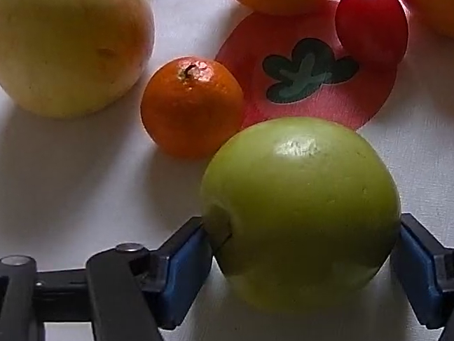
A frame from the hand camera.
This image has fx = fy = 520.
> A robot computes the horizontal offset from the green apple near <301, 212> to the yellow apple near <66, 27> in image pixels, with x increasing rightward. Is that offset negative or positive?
Negative.
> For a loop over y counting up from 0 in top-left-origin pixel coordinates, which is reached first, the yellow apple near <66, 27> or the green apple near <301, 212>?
The yellow apple.
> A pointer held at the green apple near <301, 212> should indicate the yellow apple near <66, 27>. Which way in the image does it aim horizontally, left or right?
Left.
